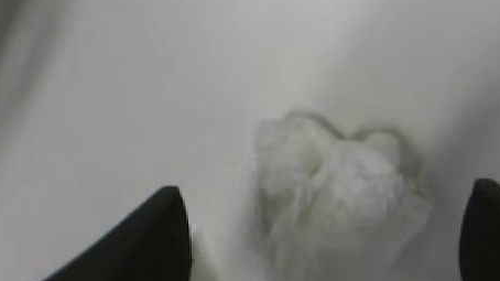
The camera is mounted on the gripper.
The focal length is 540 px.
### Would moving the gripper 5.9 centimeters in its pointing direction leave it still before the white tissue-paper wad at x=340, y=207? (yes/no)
no

